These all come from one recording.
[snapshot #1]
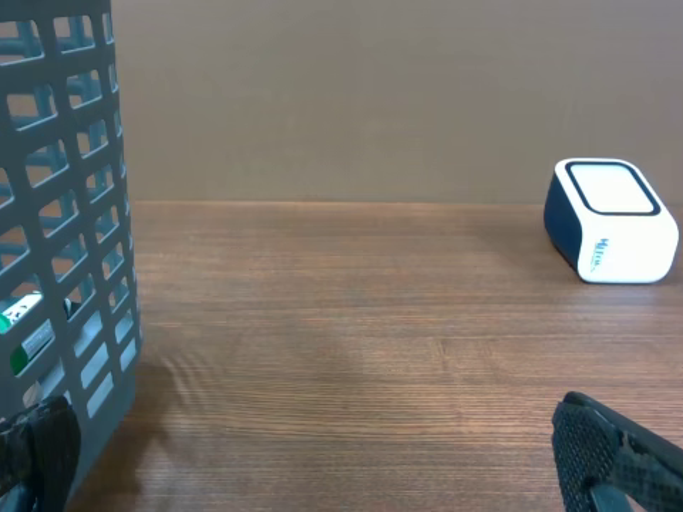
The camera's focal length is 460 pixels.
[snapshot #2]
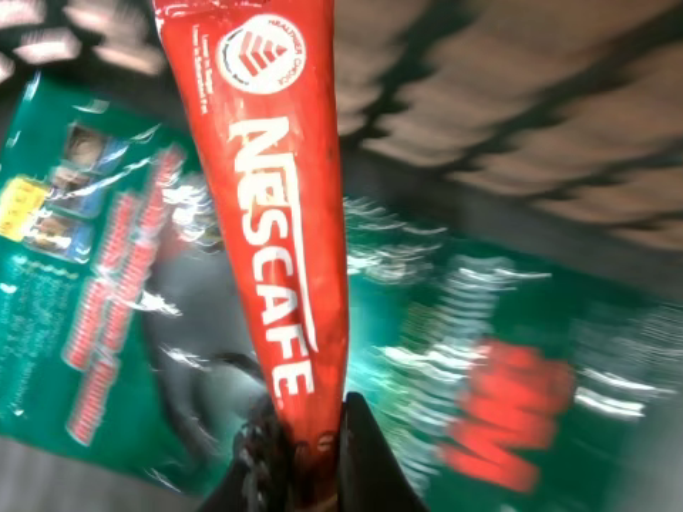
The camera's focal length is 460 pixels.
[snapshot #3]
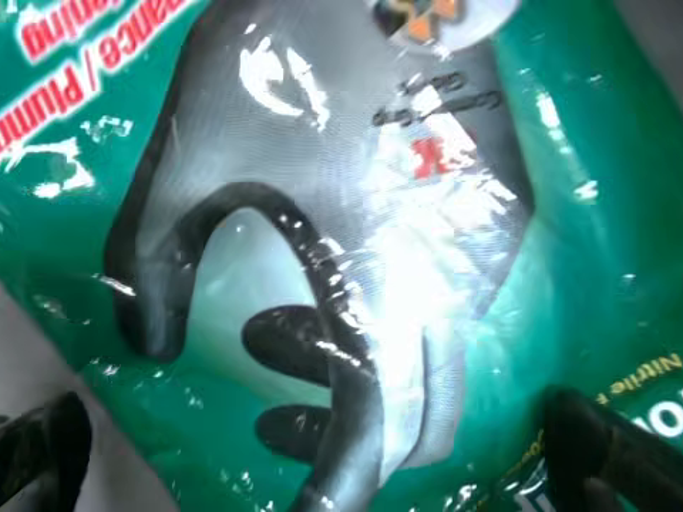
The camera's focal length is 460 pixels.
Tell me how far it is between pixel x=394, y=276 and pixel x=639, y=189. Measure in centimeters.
5.8
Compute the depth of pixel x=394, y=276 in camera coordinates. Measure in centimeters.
9.8
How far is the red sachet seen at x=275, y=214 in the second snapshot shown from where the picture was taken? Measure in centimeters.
6.8
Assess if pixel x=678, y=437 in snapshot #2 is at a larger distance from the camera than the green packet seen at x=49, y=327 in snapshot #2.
Yes.
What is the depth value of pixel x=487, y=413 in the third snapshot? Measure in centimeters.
9.9
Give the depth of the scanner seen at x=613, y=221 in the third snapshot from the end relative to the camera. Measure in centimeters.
43.8
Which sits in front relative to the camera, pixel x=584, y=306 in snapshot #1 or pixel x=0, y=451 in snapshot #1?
pixel x=0, y=451 in snapshot #1
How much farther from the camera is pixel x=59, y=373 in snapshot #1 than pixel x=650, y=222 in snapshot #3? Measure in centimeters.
10.8
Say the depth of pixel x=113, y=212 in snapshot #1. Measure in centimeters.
24.3
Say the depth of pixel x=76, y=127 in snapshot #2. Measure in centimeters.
17.0
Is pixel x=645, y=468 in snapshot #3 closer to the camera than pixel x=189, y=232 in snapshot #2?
Yes.
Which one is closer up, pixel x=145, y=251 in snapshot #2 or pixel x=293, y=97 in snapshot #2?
pixel x=293, y=97 in snapshot #2
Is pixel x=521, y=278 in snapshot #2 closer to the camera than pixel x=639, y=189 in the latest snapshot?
No.
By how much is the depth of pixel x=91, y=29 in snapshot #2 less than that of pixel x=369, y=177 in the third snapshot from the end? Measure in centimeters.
46.4
